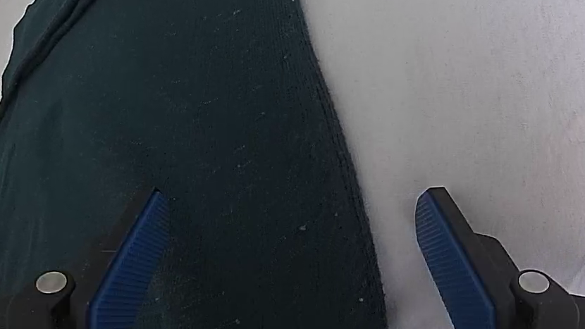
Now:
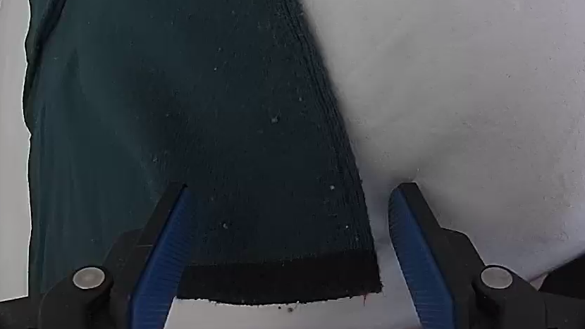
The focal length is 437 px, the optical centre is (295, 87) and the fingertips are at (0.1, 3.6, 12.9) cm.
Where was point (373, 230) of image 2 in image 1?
out of view
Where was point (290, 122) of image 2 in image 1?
[318, 234]
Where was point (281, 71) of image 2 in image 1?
[315, 186]
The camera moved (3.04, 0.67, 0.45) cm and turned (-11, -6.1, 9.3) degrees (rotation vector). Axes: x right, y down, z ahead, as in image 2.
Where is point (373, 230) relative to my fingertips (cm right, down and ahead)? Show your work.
Match in image 1: out of view, so can't triangulate
Estimated depth ≈ 12.0 cm
Right of the camera ≈ 2.3 cm
Down from the camera ≈ 4.1 cm
Offset = (right, down, depth) − fingertips = (2.3, 4.1, 12.0) − (0.1, 3.6, 12.9) = (2.2, 0.5, -0.9) cm
Between the fingers? maybe
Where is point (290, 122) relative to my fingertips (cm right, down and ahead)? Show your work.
Match in image 1: (318, 234)
Lens distortion: small
With the camera's turn undone = (318, 234) rotated by (11, 6.1, -9.3) degrees = (379, 138)
Shift in x = 379 − 290 = 89 px
Pixels from centre = 379 − 295 = 84 px
Depth = (focal length × move right − pixels from centre × move ahead) ÷ shift = (437 × 3.04 − 84 × 0.45) ÷ 89 = (1328.48 − 37.8) ÷ 89 = 1290.68 ÷ 89 = 14.5 cm
Right of the camera = (x − centre x) × depth ÷ focal length = (290 − 295) × 14.5 ÷ 437 = -0.2 cm
Down from the camera = (y − centre y) × depth ÷ focal length = (122 − 87) × 14.5 ÷ 437 = 1.2 cm
Offset = (right, down, depth) − fingertips = (-0.2, 1.2, 14.5) − (0.1, 3.6, 12.9) = (-0.3, -2.4, 1.6) cm
Between the fingers? no
